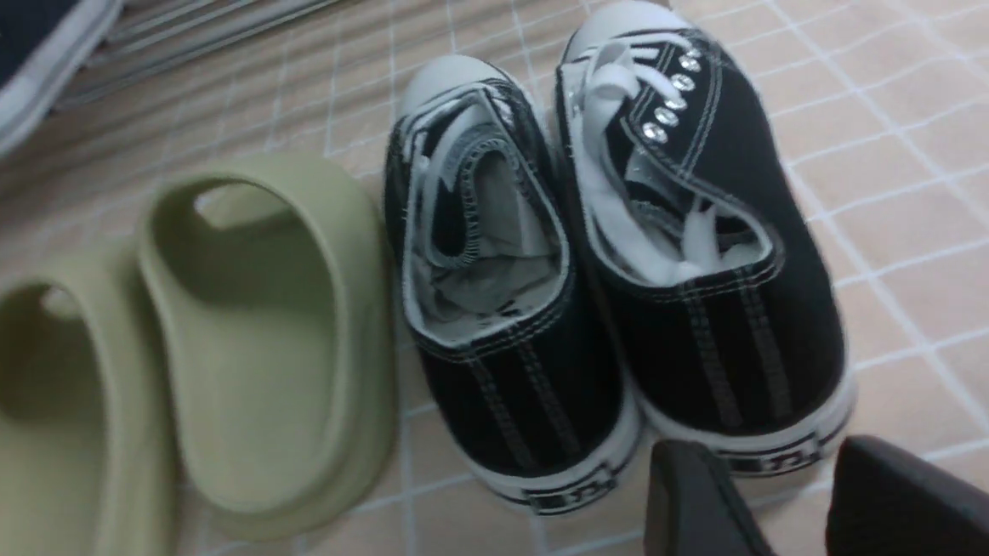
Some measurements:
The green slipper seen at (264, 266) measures 99 mm across.
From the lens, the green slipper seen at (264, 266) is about 413 mm away.
